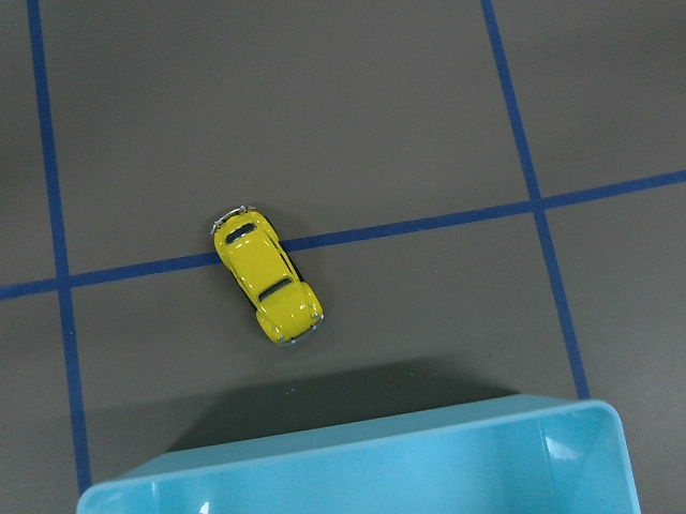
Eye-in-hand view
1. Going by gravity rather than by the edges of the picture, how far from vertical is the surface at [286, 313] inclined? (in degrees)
70
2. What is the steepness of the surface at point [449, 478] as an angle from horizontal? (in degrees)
0
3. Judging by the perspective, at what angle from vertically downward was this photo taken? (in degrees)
7
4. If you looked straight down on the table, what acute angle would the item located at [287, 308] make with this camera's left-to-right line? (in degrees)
59
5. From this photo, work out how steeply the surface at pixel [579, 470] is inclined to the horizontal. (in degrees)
85
